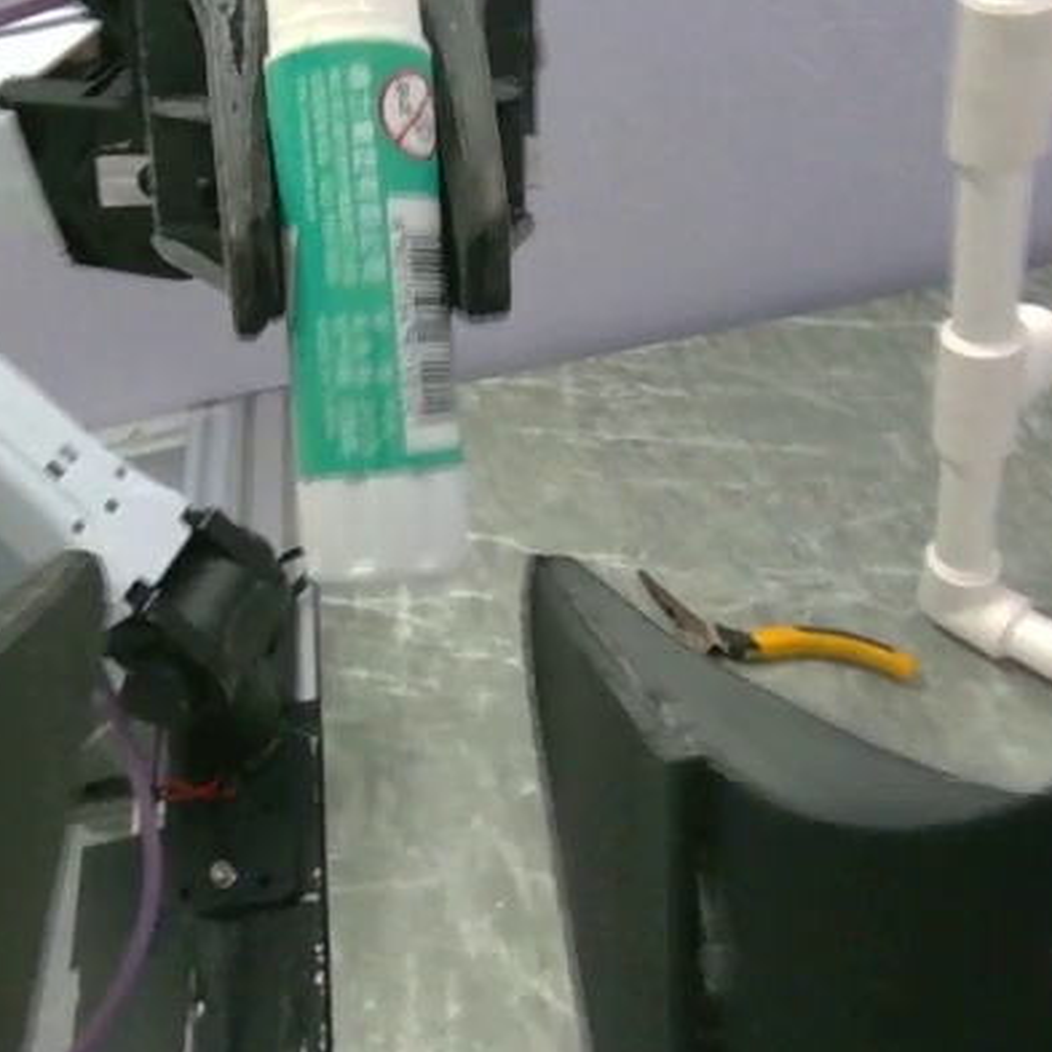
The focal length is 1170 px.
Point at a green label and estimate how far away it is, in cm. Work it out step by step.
Position in the image: (346, 89)
Opposite edges: (346, 42), (381, 472)
Size in the image = √((381 - 346)² + (472 - 42)²) = 431 px
Real size ≈ 4.7 cm
Depth = focal length × real size / size in the image = 1170 × 4.7 / 431 = 12.8 cm
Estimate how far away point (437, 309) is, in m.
0.13
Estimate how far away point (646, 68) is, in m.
0.70
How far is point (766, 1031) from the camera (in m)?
0.07
